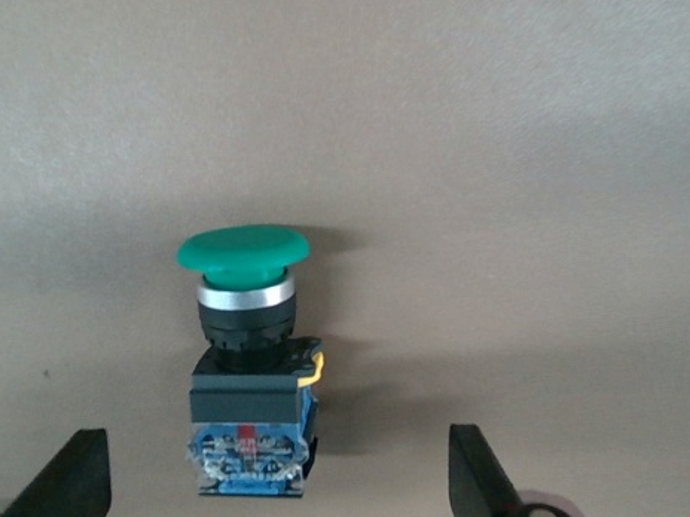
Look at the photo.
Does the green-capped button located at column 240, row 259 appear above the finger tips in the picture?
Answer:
yes
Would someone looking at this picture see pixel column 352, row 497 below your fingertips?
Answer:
yes
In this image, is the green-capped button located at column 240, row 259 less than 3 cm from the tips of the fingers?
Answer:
no
